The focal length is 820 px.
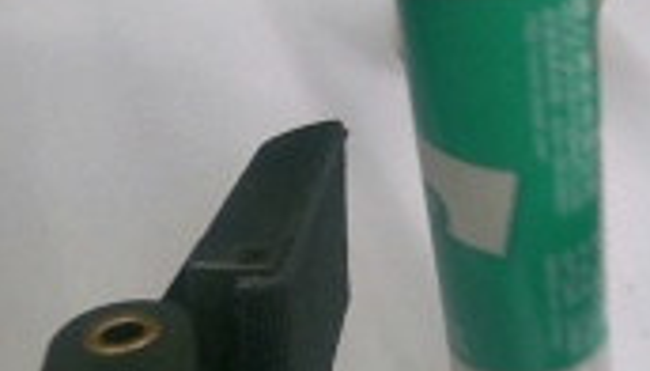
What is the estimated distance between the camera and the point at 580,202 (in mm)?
124

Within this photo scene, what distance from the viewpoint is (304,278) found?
7.6 cm

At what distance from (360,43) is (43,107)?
14.0cm

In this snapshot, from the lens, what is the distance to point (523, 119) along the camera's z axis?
0.12 meters

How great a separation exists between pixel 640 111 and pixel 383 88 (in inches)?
5.15

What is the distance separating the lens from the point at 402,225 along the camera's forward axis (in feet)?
0.98

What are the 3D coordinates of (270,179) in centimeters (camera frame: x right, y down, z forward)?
(-0.5, -0.1, 8.8)

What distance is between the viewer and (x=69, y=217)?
0.28m

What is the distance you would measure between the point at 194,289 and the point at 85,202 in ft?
0.71

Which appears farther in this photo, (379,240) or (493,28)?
(379,240)

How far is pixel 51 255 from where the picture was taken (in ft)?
0.86

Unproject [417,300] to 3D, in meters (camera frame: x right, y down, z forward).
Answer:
(0.032, 0.038, 0.277)

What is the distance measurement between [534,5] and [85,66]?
0.823 ft

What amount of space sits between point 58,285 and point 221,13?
0.16 metres

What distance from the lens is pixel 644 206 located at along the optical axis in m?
0.33

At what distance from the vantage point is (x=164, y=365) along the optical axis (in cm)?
6.4

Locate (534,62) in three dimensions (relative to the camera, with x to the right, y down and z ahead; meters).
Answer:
(0.030, -0.017, 0.112)

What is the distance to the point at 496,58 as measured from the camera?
4.42 inches

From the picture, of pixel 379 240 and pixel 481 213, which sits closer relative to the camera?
pixel 481 213

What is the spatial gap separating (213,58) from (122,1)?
0.05m
